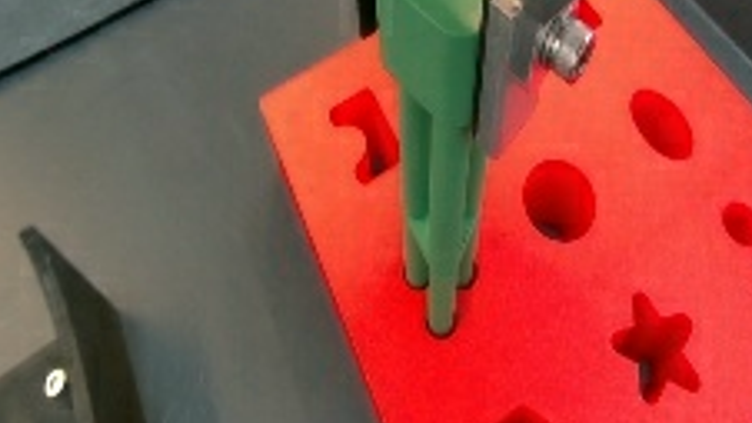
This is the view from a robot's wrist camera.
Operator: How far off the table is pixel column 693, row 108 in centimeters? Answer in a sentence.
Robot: It's 5 centimetres up.
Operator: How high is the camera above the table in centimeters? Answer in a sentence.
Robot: It's 27 centimetres up.
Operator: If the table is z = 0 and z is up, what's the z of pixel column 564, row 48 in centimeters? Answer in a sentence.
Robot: It's 19 centimetres up.
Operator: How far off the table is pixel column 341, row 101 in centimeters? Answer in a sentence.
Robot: It's 5 centimetres up.
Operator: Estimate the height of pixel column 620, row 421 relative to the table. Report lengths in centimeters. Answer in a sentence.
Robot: Its height is 5 centimetres.
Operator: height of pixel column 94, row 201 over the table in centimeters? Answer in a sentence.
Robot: It's 0 centimetres up.
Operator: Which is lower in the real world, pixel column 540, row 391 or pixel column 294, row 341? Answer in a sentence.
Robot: It's pixel column 294, row 341.
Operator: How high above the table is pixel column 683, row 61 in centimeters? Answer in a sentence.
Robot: It's 5 centimetres up.
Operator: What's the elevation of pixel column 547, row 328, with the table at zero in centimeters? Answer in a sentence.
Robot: Its height is 5 centimetres.
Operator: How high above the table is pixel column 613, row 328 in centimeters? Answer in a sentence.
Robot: It's 5 centimetres up.
